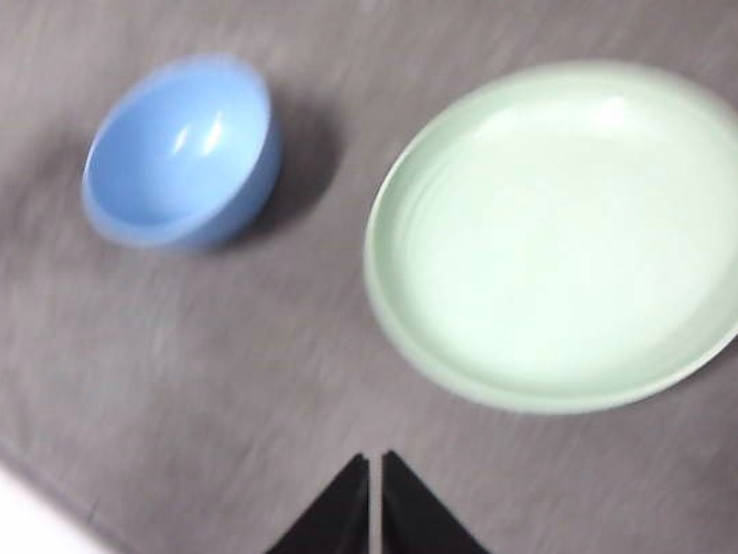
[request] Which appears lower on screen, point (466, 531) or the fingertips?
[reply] Point (466, 531) is lower in the camera image.
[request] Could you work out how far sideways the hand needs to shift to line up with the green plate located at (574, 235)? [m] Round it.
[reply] I'd say 0.11 metres right.
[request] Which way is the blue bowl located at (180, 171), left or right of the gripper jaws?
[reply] Going by the photo, left.
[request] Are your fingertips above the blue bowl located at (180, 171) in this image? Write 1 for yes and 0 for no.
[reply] 0.
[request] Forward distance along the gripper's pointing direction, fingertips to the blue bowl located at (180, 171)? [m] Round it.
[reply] 0.35 metres ahead.
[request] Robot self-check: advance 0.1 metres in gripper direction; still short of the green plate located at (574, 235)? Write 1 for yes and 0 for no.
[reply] 1
